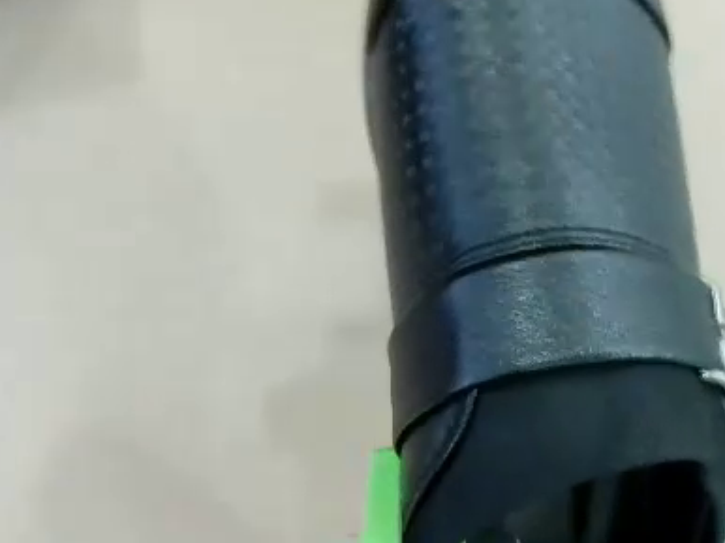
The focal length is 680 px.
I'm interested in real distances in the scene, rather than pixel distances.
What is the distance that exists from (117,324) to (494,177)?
0.822ft

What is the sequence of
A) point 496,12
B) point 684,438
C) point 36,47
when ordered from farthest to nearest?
point 36,47 → point 496,12 → point 684,438

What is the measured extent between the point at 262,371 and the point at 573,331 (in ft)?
0.778

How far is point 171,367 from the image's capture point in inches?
12.71

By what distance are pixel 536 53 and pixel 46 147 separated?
0.890 ft

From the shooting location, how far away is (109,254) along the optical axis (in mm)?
319

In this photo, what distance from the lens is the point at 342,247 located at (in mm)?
325

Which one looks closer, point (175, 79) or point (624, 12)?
point (624, 12)

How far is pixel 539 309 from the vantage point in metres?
0.109

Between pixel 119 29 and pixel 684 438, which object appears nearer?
pixel 684 438

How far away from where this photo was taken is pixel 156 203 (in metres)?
0.320

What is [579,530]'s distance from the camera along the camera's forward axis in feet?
0.426

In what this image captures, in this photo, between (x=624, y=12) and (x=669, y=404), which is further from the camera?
(x=624, y=12)

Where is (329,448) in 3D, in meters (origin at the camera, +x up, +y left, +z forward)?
(-0.087, 0.017, 0.329)

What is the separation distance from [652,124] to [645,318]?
45mm

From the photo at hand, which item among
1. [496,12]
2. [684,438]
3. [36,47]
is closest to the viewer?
[684,438]

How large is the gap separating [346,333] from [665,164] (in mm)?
216

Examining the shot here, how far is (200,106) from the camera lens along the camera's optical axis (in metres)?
0.319

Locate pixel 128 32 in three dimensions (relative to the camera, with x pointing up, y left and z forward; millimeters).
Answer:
(120, 118, 315)

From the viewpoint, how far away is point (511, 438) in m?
0.105

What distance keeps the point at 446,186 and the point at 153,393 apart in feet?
0.798

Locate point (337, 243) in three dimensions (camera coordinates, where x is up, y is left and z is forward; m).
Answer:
(0.013, 0.012, 0.325)

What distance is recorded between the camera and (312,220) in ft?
1.062
